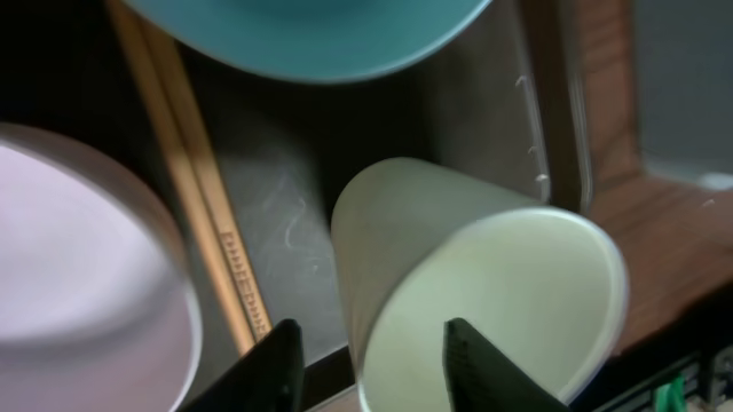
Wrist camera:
Question: How far away from the viewer does the point at <202, 137> sit?
Answer: 13.1 centimetres.

Question: Find the real distance, not the image one, between the point at <495, 123> and the point at <589, 259>.
Answer: 8.2 centimetres.

Question: How far back from the lens is the point at <495, 123>?
Answer: 16.3 centimetres.

